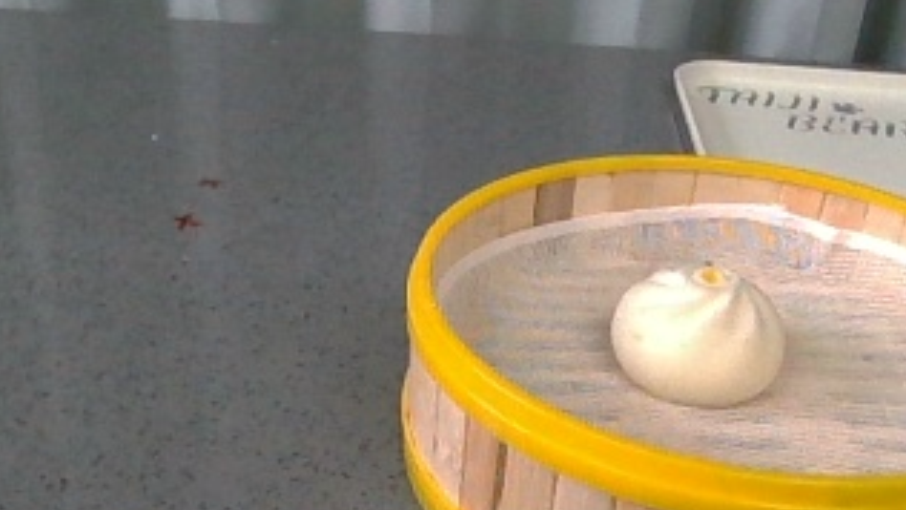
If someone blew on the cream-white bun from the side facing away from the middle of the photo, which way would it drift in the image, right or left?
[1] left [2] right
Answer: 1
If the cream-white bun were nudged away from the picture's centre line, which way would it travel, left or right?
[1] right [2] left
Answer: 1
